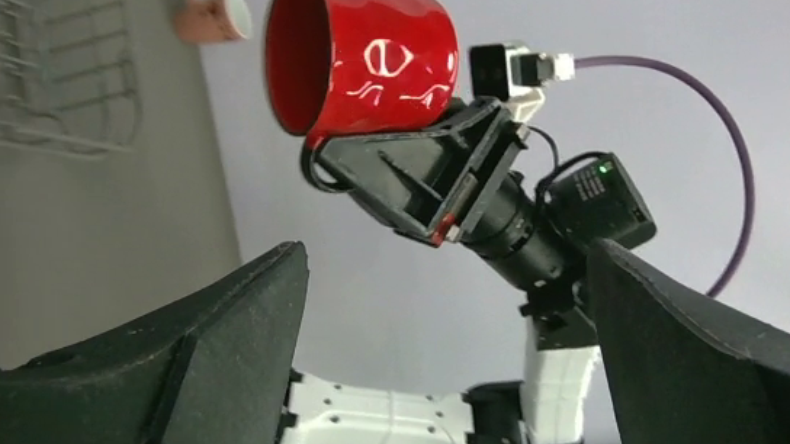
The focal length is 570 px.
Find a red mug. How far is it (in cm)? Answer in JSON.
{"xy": [362, 55], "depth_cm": 28.3}
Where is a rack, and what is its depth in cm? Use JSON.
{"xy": [44, 6], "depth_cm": 55.1}
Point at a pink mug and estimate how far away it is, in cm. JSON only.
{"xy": [209, 9], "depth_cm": 76.8}
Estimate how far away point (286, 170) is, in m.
0.890
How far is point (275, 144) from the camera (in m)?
0.892
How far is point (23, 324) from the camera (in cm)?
46.3
